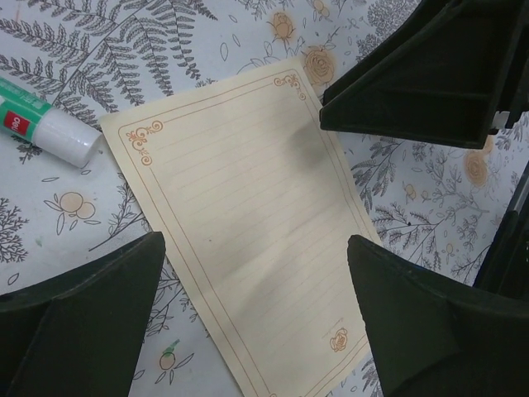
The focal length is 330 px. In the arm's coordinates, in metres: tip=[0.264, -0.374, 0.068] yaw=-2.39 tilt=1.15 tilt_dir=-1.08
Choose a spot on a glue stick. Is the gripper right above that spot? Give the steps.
Glue stick: at (31, 119)
Where the gripper would land: (218, 246)
Error right in the image ≈ -0.095 m
Error up in the image ≈ 0.049 m
Image right, in the arm's axes = (cos(yaw), sin(yaw)) = (cos(-2.39), sin(-2.39)) = (-0.731, -0.683)
Image up, in the arm's axes = (-sin(yaw), cos(yaw)) = (0.683, -0.731)
Move = error right · image right + error up · image up = -0.095 · (-0.731, -0.683) + 0.049 · (0.683, -0.731) = (0.103, 0.029) m
New position = tip + move = (0.264, -0.374) + (0.103, 0.029) = (0.367, -0.345) m
Length of the move = √(0.103² + 0.029²) = 0.107 m
Lined up (within 0.02 m)? 0.107 ≥ 0.02, so no
